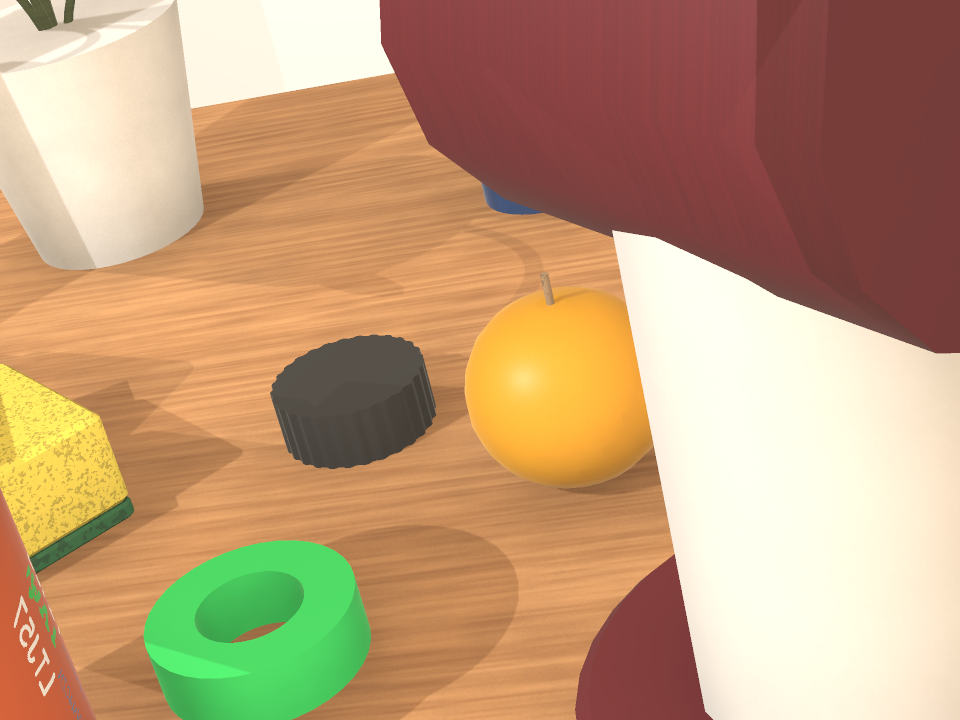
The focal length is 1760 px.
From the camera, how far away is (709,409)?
1.096ft

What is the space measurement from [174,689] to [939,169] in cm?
28.9

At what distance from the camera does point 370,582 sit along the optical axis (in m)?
0.528

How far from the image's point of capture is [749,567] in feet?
1.148

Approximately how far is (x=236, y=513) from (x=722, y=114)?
1.119 ft

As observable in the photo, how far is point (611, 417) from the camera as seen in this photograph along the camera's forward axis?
1.691 ft

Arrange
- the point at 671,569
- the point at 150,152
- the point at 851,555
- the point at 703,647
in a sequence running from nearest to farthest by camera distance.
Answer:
the point at 851,555 < the point at 703,647 < the point at 671,569 < the point at 150,152

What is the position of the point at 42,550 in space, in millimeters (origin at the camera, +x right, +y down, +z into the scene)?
(-142, 62, 571)

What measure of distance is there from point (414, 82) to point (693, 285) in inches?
2.74

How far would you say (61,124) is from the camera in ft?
2.399

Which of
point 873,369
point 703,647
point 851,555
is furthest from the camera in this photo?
point 703,647

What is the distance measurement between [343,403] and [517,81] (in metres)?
0.285

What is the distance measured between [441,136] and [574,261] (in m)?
0.337

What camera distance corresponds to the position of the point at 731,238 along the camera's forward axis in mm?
289

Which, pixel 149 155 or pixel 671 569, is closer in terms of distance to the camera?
pixel 671 569

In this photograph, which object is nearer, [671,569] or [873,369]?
[873,369]

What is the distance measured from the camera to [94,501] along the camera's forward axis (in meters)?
0.578

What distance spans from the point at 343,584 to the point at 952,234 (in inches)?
10.25

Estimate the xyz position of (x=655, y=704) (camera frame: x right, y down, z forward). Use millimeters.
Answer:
(40, 79, 402)

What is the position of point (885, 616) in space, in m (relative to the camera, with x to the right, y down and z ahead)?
(0.079, 0.050, 0.343)

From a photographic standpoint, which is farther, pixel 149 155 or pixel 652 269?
pixel 149 155

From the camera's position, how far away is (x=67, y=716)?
1.444 ft

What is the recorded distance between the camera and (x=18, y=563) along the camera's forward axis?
426 mm
